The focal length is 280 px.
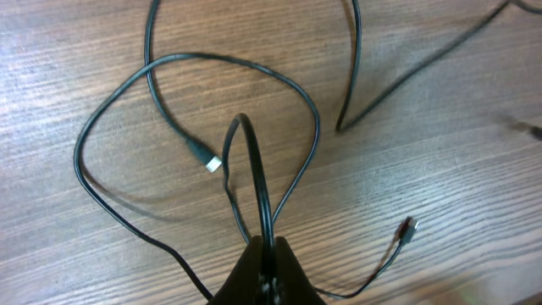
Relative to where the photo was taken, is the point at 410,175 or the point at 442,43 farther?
the point at 410,175

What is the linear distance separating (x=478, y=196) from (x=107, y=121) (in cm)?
33.1

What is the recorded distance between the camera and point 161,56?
6.85 inches

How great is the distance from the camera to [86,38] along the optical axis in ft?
0.532

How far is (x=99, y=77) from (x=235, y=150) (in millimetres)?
97

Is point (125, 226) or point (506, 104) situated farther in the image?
point (506, 104)

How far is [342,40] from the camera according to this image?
0.198 meters

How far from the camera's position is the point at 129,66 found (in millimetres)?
171

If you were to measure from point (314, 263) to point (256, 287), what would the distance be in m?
0.199

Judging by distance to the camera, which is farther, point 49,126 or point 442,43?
point 442,43

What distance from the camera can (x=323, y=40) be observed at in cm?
19.4

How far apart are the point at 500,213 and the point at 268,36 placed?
295mm

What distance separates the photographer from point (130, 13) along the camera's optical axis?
0.164m

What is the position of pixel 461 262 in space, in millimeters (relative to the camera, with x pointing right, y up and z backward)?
(201, -116, -288)

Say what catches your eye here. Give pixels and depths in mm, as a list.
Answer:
- wooden table (440,169): 249 mm

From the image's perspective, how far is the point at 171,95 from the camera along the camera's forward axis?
18.1 cm

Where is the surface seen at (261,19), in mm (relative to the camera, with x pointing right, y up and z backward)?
(-7, 88, -182)

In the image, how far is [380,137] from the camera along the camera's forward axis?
22.6 centimetres
